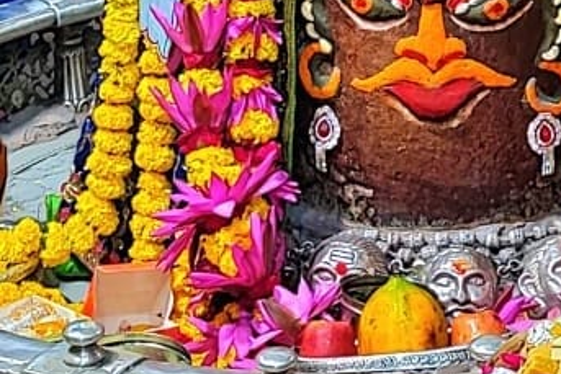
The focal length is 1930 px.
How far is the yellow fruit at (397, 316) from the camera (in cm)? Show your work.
Endpoints: (357, 322), (447, 323)
Actual span ≈ 15.9 cm
Apparent span = √((447 − 357)² + (323 − 322)²) = 90 px
Distance from the camera = focal length × actual span ÷ apparent span = 1930 × 15.9 ÷ 90 = 341.0 cm
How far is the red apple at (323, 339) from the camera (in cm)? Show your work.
Endpoints: (298, 340), (355, 340)
Actual span ≈ 10.2 cm
Apparent span = 355 − 298 = 57 px
Distance from the camera = focal length × actual span ÷ apparent span = 1930 × 10.2 ÷ 57 = 345.4 cm
